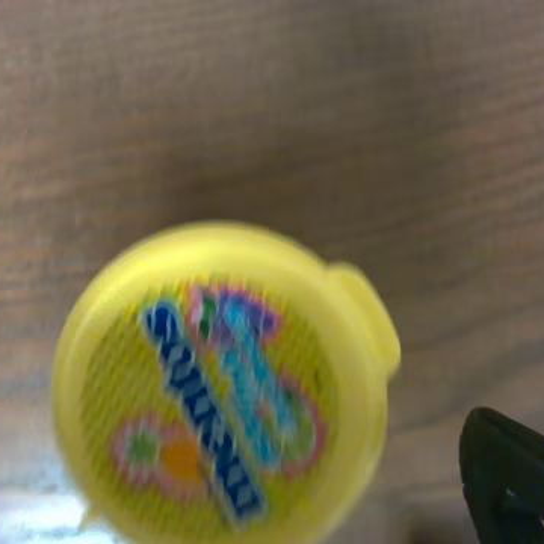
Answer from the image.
In the gripper's frame, the container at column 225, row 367 sits relative to its pointing line, up or down, at 2.7 centimetres up.
